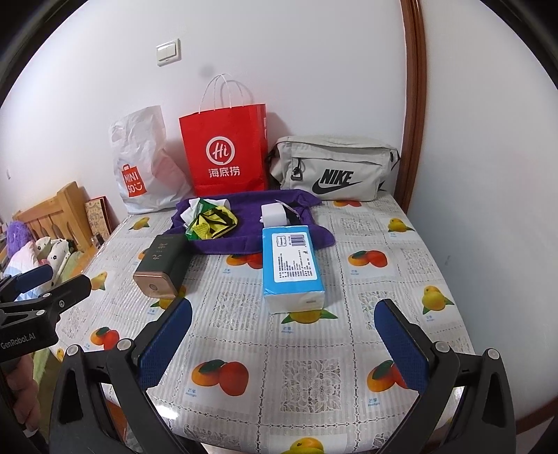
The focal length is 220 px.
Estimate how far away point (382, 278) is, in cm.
37.3
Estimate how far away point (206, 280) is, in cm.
39.0
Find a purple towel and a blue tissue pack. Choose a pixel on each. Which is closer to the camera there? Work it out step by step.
Purple towel: at (244, 238), depth ≈ 42.5 cm
Blue tissue pack: at (293, 287), depth ≈ 30.2 cm
Compare the depths: 30.2 < 42.5
Answer: blue tissue pack
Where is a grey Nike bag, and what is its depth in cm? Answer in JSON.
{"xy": [334, 167], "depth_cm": 55.0}
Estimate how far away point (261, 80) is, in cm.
52.4
